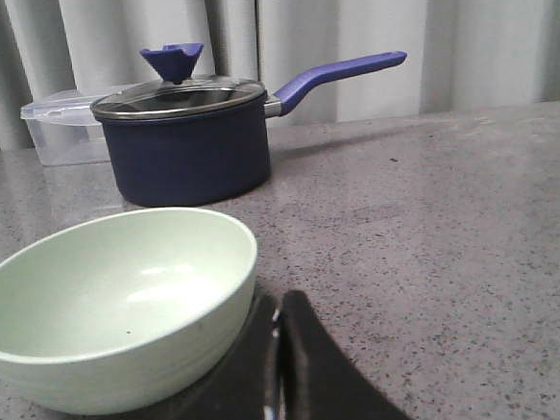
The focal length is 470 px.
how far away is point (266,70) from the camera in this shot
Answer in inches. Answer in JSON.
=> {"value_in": 25.9}
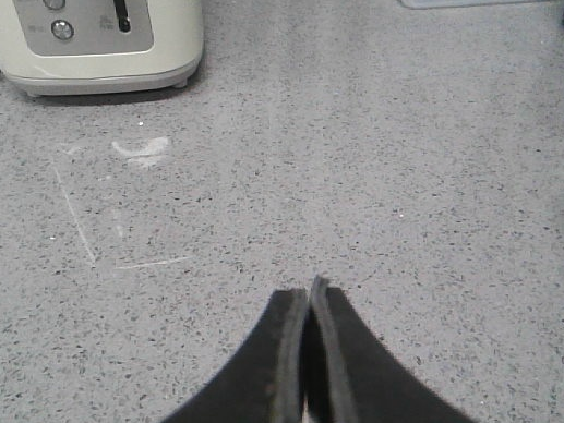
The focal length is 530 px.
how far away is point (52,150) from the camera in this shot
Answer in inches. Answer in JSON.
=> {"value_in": 14.8}
